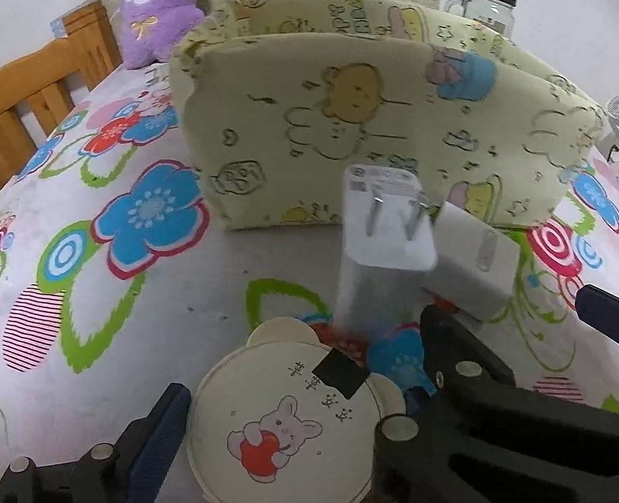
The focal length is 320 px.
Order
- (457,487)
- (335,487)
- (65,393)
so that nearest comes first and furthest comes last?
(457,487) < (335,487) < (65,393)

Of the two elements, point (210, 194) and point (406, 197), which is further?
point (210, 194)

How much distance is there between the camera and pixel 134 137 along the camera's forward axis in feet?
0.772

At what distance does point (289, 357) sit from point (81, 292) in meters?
0.125

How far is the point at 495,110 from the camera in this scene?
0.330 ft

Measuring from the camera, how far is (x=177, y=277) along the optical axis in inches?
5.76

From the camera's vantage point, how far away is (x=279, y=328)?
12.2cm

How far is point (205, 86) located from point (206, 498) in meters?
0.147

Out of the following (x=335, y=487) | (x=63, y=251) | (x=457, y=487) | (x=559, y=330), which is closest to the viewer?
(x=457, y=487)

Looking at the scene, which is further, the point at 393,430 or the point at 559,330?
the point at 559,330

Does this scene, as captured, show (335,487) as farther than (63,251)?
No

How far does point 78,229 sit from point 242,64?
163mm

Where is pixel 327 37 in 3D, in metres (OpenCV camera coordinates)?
(0.006, -0.069, 0.083)

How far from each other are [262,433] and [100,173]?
0.227 metres

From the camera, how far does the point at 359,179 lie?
10.8 centimetres

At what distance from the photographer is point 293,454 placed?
91 millimetres

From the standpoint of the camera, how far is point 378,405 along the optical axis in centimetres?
10.2

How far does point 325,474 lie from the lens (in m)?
0.087

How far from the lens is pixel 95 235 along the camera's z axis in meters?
0.167

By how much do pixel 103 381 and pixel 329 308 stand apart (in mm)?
110

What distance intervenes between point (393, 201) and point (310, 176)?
42 millimetres

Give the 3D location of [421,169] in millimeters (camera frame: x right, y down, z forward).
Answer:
(48, -36, 128)

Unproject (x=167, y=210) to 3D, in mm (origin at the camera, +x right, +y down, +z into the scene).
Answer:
(-84, -27, 176)
